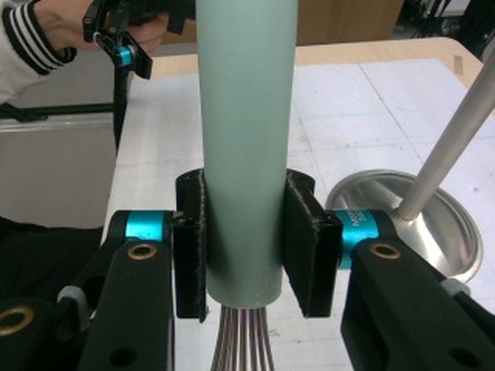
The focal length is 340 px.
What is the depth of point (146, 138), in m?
0.455
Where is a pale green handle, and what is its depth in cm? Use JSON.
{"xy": [246, 27], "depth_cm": 7.3}
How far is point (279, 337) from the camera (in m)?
0.277
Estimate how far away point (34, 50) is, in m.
0.359
